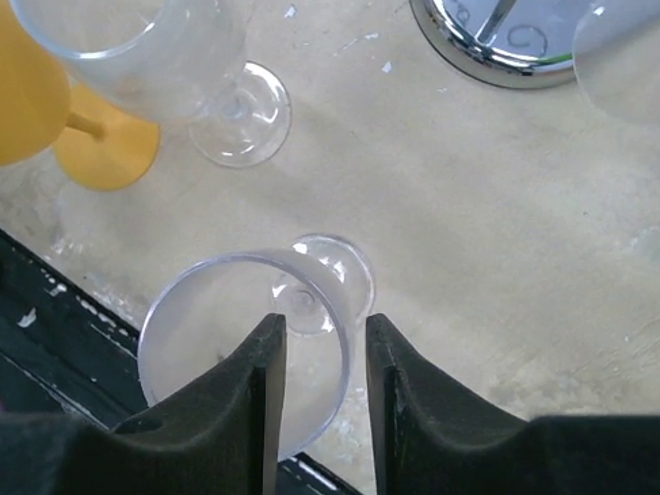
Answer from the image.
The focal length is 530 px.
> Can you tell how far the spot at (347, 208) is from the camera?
33.9 centimetres
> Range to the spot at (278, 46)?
34.4 centimetres
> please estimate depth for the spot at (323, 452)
33.8 centimetres
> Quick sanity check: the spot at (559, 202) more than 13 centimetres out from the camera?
Yes
